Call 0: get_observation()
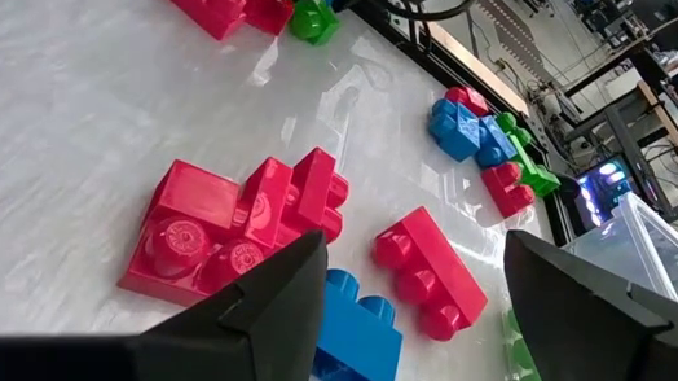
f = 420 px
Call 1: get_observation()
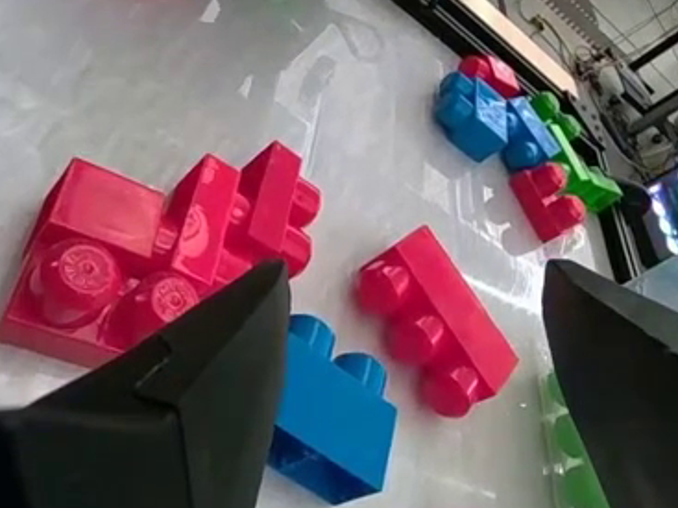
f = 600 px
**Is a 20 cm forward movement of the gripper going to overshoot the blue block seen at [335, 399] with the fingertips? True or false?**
true

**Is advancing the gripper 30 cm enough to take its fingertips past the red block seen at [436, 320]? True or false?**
true

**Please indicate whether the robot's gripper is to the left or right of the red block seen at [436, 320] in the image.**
left

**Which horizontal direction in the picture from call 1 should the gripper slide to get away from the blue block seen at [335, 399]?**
right

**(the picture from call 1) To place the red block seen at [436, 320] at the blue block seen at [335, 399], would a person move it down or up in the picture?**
down

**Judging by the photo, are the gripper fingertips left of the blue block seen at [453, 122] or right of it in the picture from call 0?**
left

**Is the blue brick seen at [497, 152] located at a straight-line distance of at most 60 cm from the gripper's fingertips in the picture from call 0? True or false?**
true

